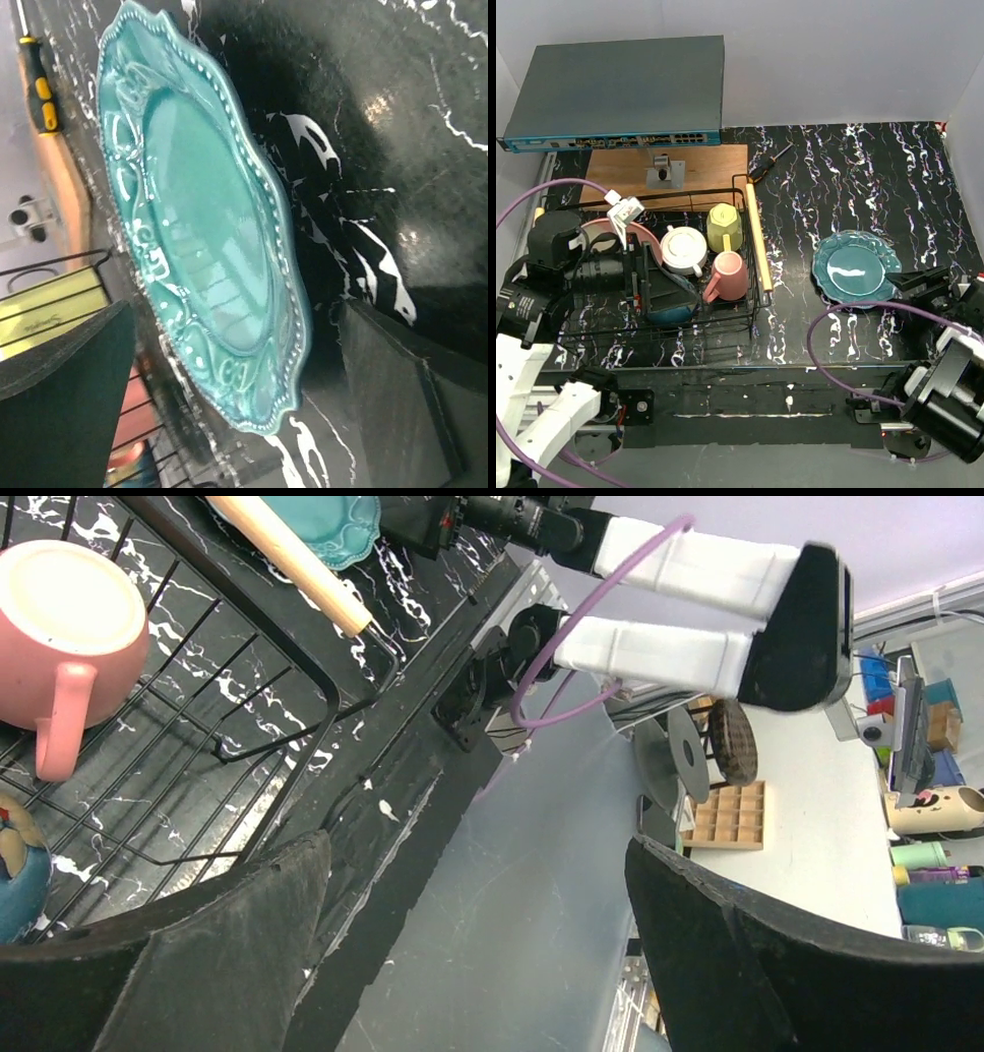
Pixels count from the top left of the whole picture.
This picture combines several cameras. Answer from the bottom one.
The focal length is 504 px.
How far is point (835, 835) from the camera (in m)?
2.393
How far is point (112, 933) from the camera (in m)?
0.071
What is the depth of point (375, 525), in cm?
53.5
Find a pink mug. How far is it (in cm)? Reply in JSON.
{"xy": [64, 624], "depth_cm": 23.4}
